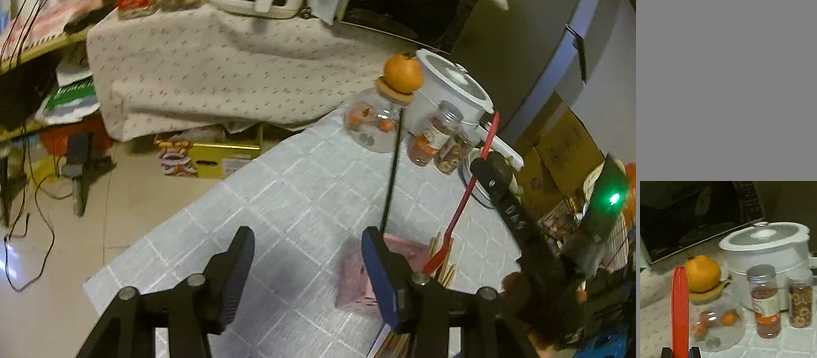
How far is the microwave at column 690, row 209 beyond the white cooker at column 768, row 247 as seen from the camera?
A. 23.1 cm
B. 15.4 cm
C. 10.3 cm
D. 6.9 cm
B
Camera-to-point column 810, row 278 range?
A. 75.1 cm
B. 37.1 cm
B
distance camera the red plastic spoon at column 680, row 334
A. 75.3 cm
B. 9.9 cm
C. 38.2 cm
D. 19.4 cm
B
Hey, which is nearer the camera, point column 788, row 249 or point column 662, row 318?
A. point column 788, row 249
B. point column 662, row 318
A
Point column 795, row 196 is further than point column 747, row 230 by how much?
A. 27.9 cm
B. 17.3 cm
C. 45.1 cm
B
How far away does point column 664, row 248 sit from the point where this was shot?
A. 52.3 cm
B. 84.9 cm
A
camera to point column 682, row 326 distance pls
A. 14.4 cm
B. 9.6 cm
B
